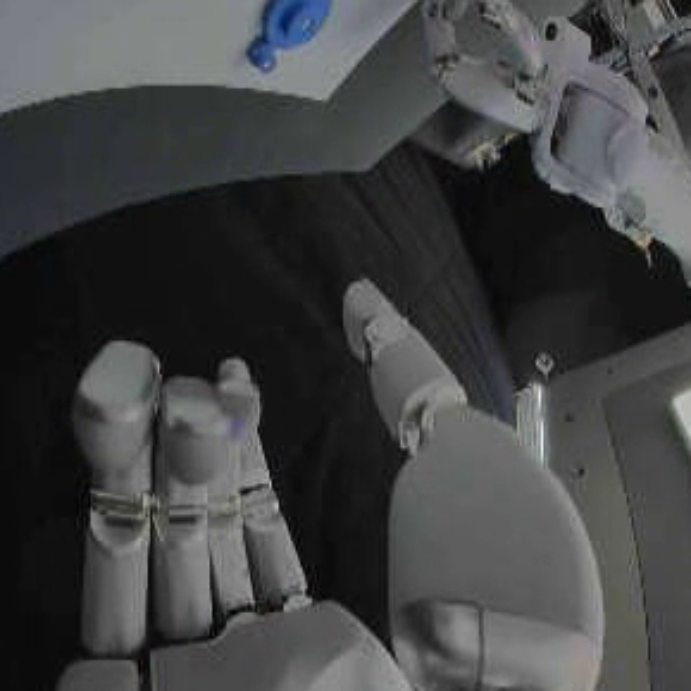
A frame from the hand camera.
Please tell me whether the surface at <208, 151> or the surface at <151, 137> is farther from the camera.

The surface at <208, 151>, by depth.

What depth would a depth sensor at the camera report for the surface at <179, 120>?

It's roughly 248mm from the lens.

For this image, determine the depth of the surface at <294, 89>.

The depth is 324mm.

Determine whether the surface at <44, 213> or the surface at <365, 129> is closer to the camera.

The surface at <44, 213> is closer.

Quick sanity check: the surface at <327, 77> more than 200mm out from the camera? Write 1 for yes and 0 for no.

1

